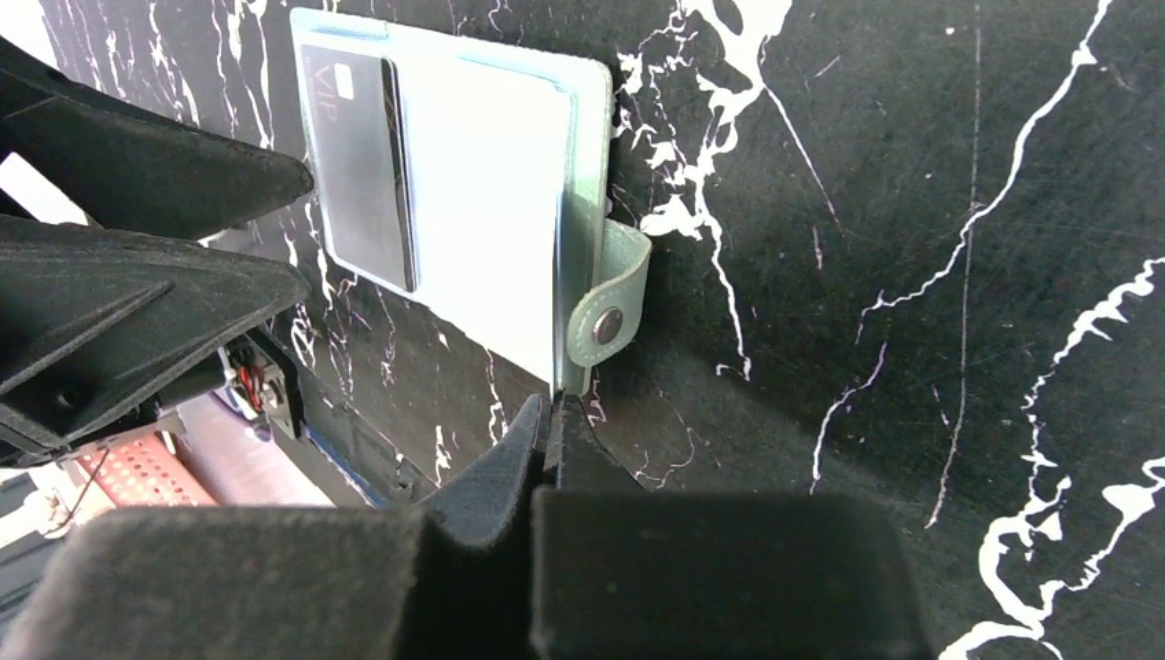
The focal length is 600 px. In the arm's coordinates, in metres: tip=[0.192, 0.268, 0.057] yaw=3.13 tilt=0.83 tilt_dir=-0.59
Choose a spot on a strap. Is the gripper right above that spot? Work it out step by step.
Strap: at (613, 301)
Where the gripper would land: (653, 346)
Error right in the picture ≈ 0.010 m, after correcting for the viewing angle (in raw pixels, the point is left of the landing spot)
Error up in the picture ≈ 0.027 m
Picture right, in the arm's axes = (cos(yaw), sin(yaw)) = (cos(3.13), sin(3.13)) = (-1.000, 0.012)
Picture up, in the arm's axes = (-sin(yaw), cos(yaw)) = (-0.012, -1.000)
Move = error right * picture right + error up * picture up = 0.010 * (-1.000, 0.012) + 0.027 * (-0.012, -1.000) = (-0.010, -0.027) m
Goal = tip + move = (0.192, 0.268) + (-0.010, -0.027) = (0.182, 0.241) m
Length of the move = sqrt((-0.010)^2 + (-0.027)^2) = 0.029 m
Lined up (within 0.02 m)? 0.029 >= 0.02, so no
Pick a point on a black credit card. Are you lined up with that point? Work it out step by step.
Black credit card: at (353, 90)
Where the gripper would land: (653, 346)
Error right in the picture ≈ -0.119 m
Error up in the picture ≈ 0.068 m
Picture right, in the arm's axes = (cos(yaw), sin(yaw)) = (cos(3.13), sin(3.13)) = (-1.000, 0.012)
Picture up, in the arm's axes = (-sin(yaw), cos(yaw)) = (-0.012, -1.000)
Move = error right * picture right + error up * picture up = -0.119 * (-1.000, 0.012) + 0.068 * (-0.012, -1.000) = (0.118, -0.069) m
Goal = tip + move = (0.192, 0.268) + (0.118, -0.069) = (0.310, 0.199) m
Length of the move = sqrt(0.118^2 + (-0.069)^2) = 0.137 m
Lined up (within 0.02 m)? 0.137 >= 0.02, so no
